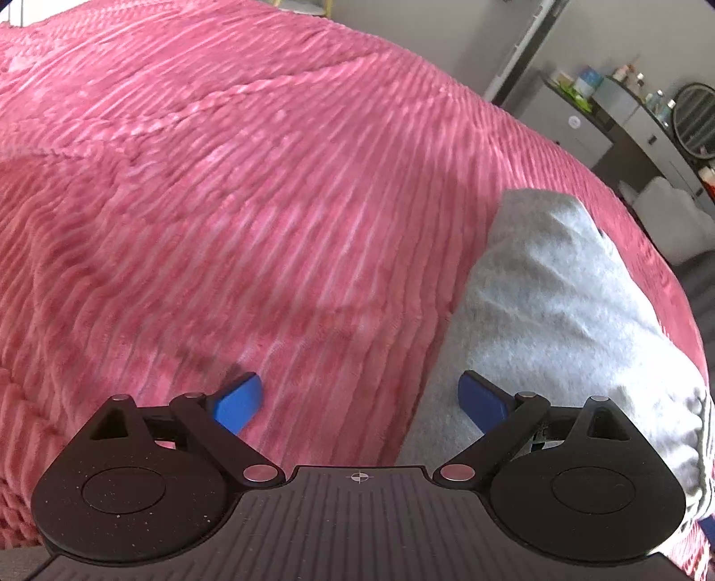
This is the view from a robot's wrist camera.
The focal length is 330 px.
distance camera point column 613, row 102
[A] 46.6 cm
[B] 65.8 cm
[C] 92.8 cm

C

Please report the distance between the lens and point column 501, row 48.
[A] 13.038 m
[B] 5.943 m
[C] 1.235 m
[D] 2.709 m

C

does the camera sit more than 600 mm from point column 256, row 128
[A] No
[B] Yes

A

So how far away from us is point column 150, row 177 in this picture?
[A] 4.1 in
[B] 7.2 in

B

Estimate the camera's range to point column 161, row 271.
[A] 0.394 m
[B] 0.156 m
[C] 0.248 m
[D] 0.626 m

B

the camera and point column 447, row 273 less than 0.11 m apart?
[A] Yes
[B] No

B

